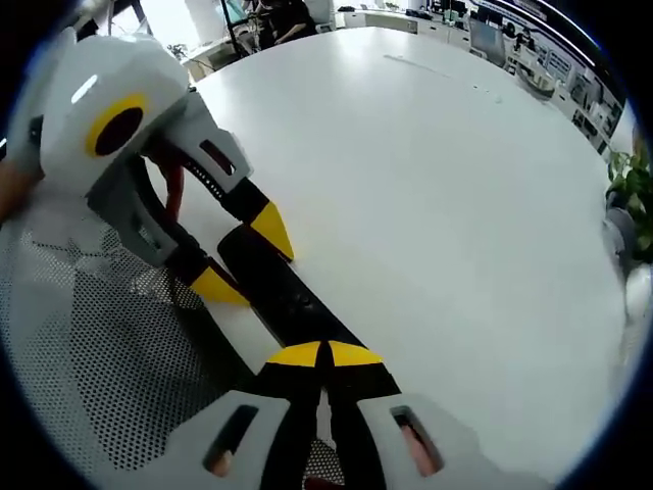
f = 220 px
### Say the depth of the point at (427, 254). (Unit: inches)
Looks like 6.1 in.

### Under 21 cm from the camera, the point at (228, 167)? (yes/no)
yes

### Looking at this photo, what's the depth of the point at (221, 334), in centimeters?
About 14.4 cm.

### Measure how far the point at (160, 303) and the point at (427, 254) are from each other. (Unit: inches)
I get 9.2 in.

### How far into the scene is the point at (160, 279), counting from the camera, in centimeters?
16.1 cm, roughly.

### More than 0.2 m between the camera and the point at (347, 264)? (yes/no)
no

